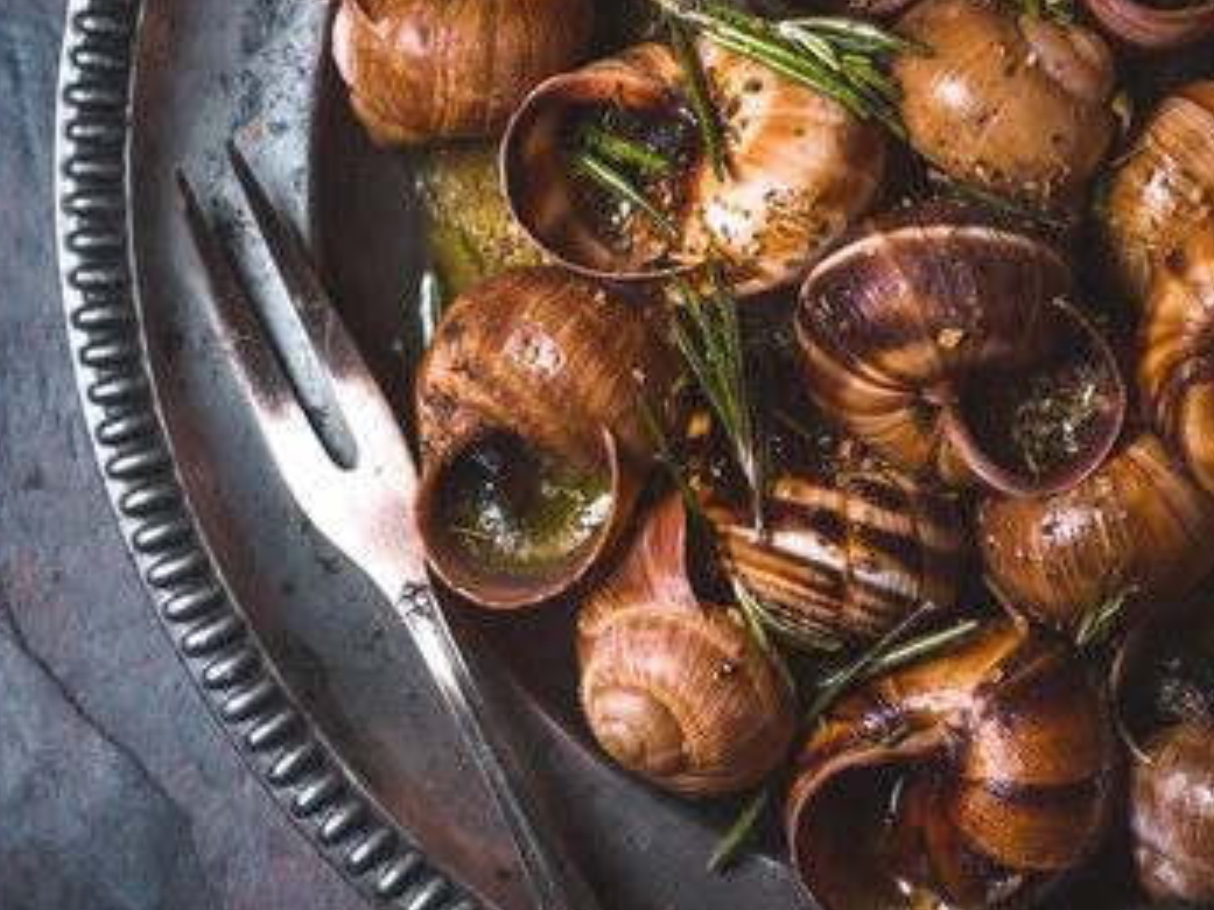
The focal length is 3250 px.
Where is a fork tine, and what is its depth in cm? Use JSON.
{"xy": [257, 358], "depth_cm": 37.7}
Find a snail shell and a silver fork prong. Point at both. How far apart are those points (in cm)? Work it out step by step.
Snail shell: pixel (708, 208), depth ~ 36.4 cm
Silver fork prong: pixel (327, 334), depth ~ 37.6 cm
Gap across the image ~ 4.6 cm
Depth gap = 37.6 - 36.4 = 1.2 cm
Total distance = sqrt(gap across the image**2 + depth gap**2) = sqrt(4.6**2 + 1.2**2) = 4.8 cm
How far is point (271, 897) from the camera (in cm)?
40.3
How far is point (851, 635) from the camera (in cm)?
36.5
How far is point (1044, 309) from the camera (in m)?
0.35
